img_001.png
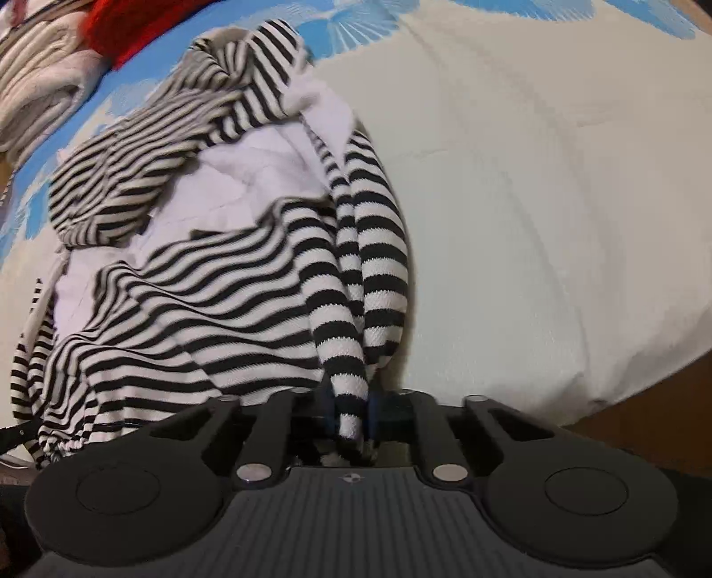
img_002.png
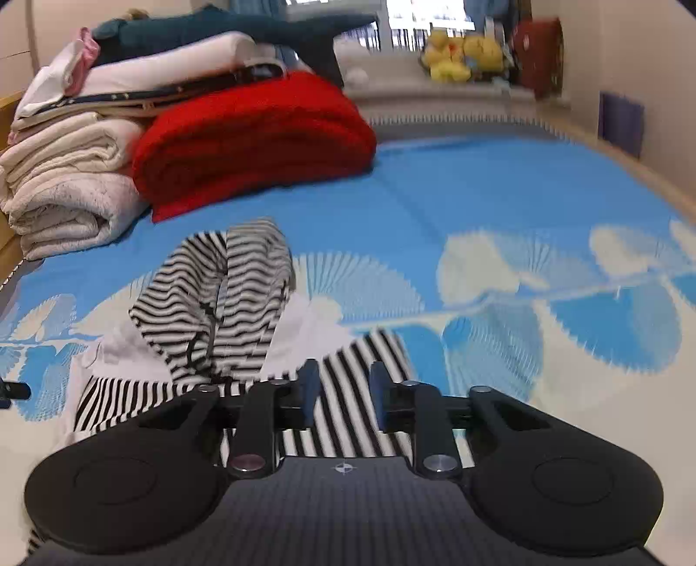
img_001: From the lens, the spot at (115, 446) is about 5.4 cm away.
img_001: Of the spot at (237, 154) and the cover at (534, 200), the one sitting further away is the spot at (237, 154).
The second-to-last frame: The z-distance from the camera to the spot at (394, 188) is 22.3 cm.
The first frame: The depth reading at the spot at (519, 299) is 17.2 cm.
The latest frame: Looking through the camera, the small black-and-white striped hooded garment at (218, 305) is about 42.9 cm away.
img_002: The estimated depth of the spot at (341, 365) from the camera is 34.7 cm.
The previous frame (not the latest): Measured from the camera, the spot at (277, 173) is 22.9 cm away.
